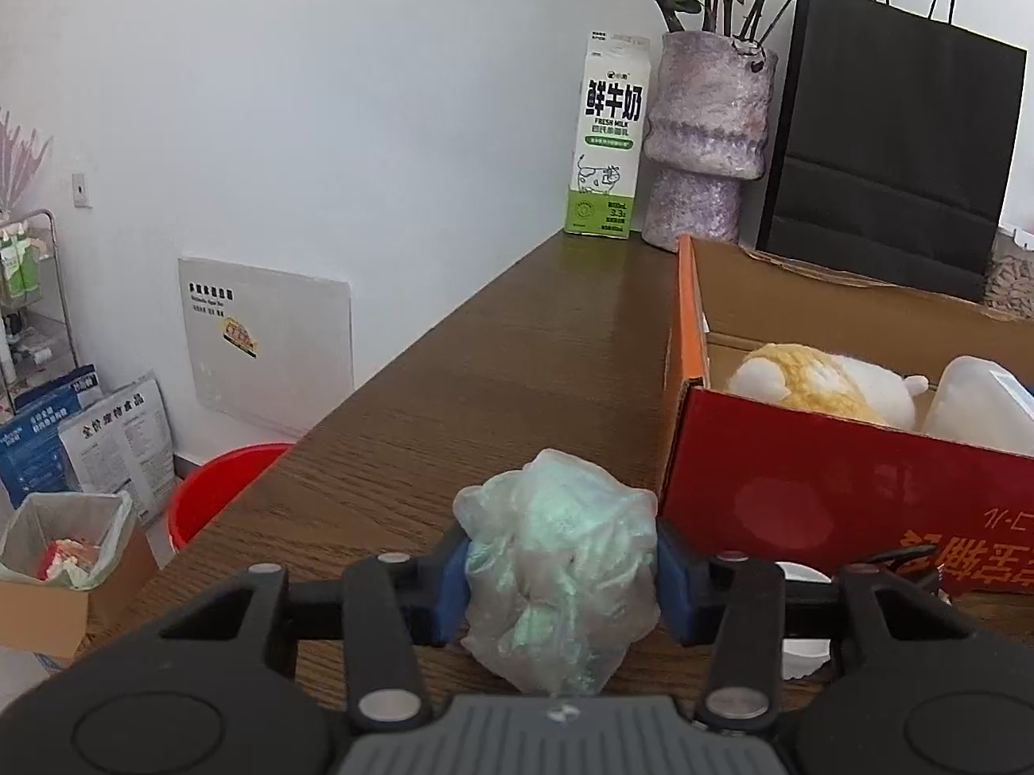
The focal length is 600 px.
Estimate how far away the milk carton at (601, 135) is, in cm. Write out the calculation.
True span: about 7.0 cm
Endpoints: (577, 132), (641, 140)
Apparent span = sqrt((641 - 577)^2 + (140 - 132)^2) = 64 px
Depth = focal length * true span / apparent span = 600 * 7.0 / 64 = 65.6 cm
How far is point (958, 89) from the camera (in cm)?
47.5
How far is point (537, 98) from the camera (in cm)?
71.0
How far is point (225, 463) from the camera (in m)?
0.942
